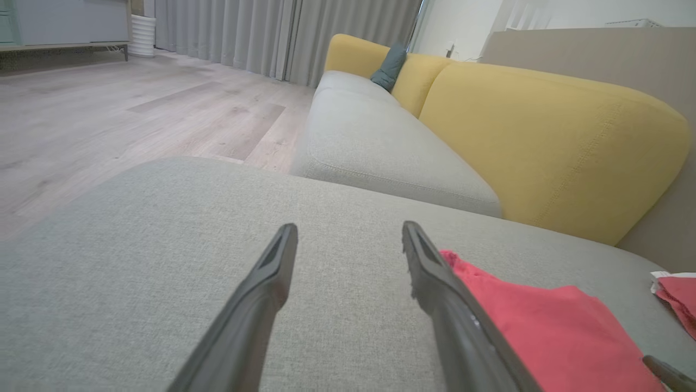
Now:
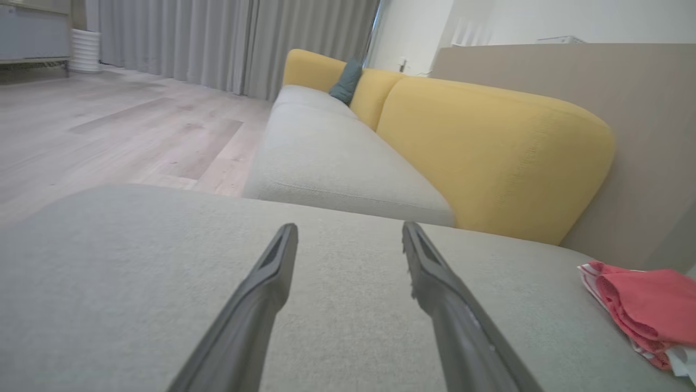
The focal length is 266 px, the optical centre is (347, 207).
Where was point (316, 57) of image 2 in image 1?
[359, 43]
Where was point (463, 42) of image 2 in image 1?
[519, 26]
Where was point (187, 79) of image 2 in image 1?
[233, 64]
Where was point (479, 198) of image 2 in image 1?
[532, 191]
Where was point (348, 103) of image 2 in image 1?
[389, 90]
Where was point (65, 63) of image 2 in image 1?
[124, 47]
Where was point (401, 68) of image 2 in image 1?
[448, 54]
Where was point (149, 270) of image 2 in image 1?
[220, 233]
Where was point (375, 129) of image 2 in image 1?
[418, 116]
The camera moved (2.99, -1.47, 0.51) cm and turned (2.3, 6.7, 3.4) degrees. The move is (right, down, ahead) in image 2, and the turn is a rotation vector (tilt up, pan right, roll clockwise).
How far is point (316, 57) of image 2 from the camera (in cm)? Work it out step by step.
In image 1: (359, 43)
Lens distortion: small
Corrected for the turn = (359, 43) rotated by (-2.3, -6.7, -3.4) degrees = (319, 57)
Shift in x = 319 - 316 = 3 px, too small to triangulate
Depth by eye ≈ 256.2 cm
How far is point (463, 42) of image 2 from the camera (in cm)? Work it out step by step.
In image 1: (519, 26)
Lens distortion: too large to triangulate
Depth by eye ≈ 168.6 cm
